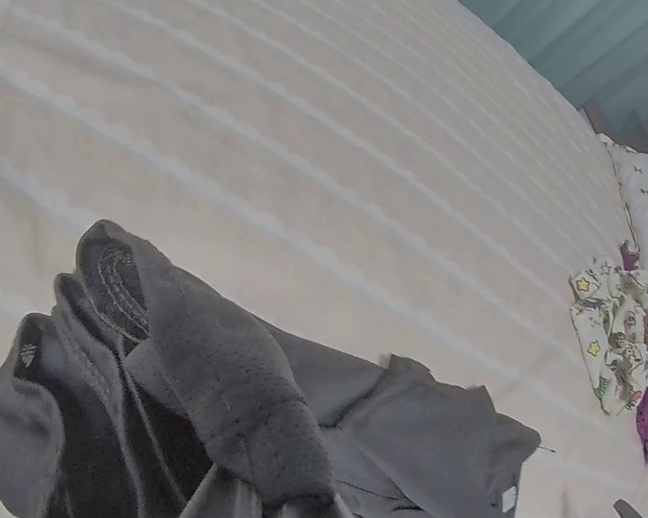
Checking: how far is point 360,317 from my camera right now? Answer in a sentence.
Point 360,317 appears at a camera distance of 29.0cm.
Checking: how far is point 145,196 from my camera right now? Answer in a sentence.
Point 145,196 appears at a camera distance of 23.4cm.
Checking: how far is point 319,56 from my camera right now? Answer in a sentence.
Point 319,56 appears at a camera distance of 40.8cm.
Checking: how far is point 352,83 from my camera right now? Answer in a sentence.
Point 352,83 appears at a camera distance of 41.6cm.
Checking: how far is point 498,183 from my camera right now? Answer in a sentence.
Point 498,183 appears at a camera distance of 50.8cm.
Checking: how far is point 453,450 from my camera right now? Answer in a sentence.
Point 453,450 appears at a camera distance of 27.4cm.
